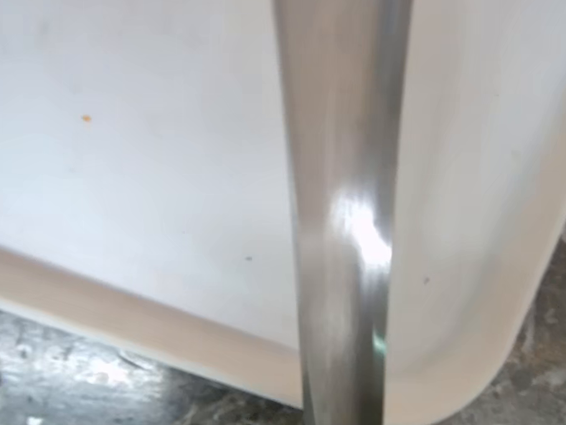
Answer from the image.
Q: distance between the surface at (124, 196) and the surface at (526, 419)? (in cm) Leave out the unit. 13.9
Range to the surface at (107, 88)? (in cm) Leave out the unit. 11.1
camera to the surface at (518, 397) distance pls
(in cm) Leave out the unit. 12.5
